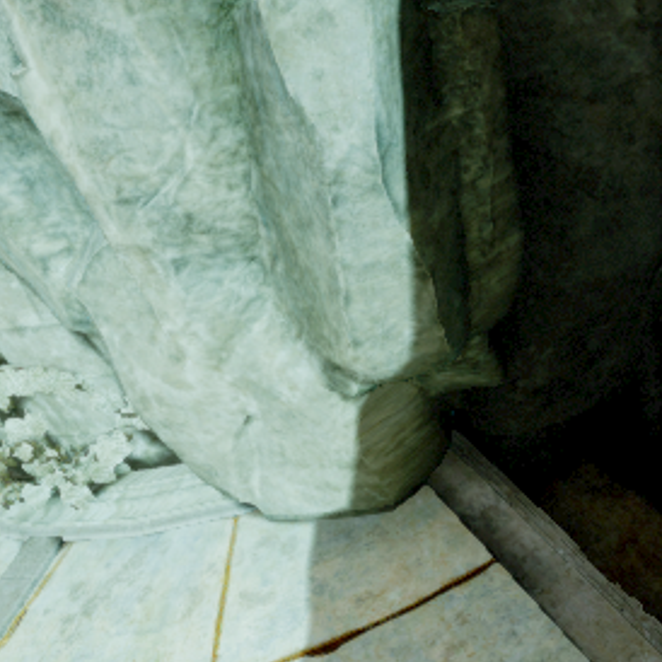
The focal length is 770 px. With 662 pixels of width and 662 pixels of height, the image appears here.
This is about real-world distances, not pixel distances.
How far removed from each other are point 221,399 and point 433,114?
1849 mm

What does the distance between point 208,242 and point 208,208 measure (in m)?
0.20

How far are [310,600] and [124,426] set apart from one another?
1519 mm

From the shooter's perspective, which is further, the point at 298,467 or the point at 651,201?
the point at 298,467

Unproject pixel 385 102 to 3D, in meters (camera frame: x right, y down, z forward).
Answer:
(0.19, -0.82, 2.69)

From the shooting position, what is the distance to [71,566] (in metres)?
5.02

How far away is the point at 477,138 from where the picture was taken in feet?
10.3

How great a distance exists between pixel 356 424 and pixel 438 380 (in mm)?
478

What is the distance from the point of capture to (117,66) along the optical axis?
2964 mm

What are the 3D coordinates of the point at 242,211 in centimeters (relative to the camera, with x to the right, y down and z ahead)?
(-36, -53, 342)

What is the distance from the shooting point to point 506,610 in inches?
150

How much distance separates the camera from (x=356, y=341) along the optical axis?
331cm

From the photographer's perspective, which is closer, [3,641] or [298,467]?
[298,467]

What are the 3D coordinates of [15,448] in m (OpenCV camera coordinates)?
(-1.69, 0.58, 4.98)

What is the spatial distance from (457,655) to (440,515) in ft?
2.60

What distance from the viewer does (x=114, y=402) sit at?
4915mm

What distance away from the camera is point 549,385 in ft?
14.3

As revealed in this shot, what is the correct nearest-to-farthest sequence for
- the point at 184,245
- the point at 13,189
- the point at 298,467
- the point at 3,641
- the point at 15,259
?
the point at 184,245 < the point at 13,189 < the point at 15,259 < the point at 298,467 < the point at 3,641

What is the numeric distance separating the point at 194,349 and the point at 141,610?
1505 millimetres

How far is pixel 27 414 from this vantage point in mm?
5067

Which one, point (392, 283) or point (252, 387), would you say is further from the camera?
point (252, 387)

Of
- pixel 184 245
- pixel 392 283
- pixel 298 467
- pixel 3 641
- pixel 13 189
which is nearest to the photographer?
pixel 392 283

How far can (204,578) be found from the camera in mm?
4605
